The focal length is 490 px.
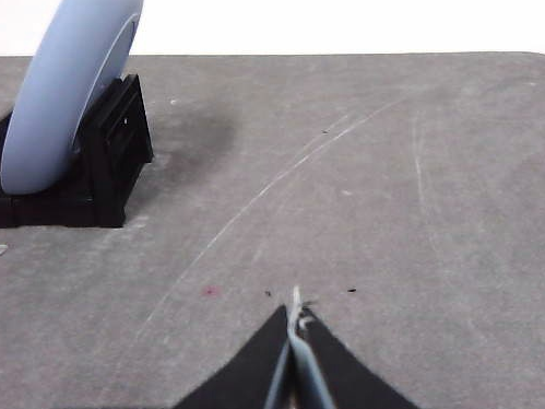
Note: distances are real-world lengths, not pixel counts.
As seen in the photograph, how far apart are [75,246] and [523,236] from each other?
321 mm

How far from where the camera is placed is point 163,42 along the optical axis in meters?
0.74

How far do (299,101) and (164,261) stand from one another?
1.037 feet

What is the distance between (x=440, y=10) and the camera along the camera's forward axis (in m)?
0.71

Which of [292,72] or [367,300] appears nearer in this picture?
[367,300]

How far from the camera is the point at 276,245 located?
350mm

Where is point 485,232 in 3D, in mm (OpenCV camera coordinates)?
(157, 21, 358)

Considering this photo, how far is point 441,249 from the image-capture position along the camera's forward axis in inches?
13.42

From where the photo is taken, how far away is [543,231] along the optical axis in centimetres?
35.7

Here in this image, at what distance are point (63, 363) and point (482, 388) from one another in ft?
0.72

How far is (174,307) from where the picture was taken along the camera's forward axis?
0.982 ft

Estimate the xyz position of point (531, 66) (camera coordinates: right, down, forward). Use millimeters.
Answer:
(366, -196, 692)

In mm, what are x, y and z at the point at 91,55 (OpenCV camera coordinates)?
(-106, -87, 298)

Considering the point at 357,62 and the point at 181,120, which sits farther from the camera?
the point at 357,62

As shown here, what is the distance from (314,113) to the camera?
55.8 cm

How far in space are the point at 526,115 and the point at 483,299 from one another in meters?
0.33

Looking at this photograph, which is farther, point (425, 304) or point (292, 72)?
point (292, 72)

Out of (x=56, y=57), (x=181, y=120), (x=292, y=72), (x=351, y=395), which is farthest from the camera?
(x=292, y=72)

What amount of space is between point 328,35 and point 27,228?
0.52 meters

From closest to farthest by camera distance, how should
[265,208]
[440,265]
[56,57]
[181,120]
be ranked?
[56,57] < [440,265] < [265,208] < [181,120]

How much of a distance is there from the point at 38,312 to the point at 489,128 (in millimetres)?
449

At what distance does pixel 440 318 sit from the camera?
285 millimetres

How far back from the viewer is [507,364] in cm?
25.7
